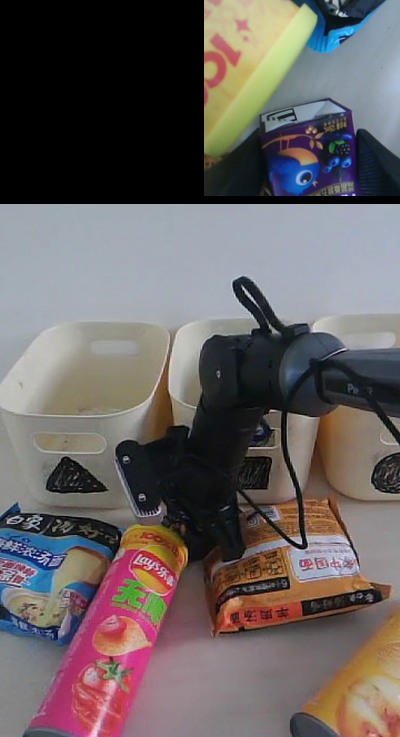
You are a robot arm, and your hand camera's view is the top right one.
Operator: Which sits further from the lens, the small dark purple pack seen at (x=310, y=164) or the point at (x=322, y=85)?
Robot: The point at (x=322, y=85) is the more distant one.
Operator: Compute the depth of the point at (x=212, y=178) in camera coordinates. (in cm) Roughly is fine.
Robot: It's roughly 7cm from the lens.
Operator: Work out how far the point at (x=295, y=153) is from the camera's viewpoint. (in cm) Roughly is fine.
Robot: Roughly 9cm from the viewpoint.
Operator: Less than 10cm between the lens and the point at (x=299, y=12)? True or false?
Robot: True
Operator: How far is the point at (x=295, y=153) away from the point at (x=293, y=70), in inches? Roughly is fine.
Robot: ~2in
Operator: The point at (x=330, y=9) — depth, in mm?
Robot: Roughly 87mm from the viewpoint.
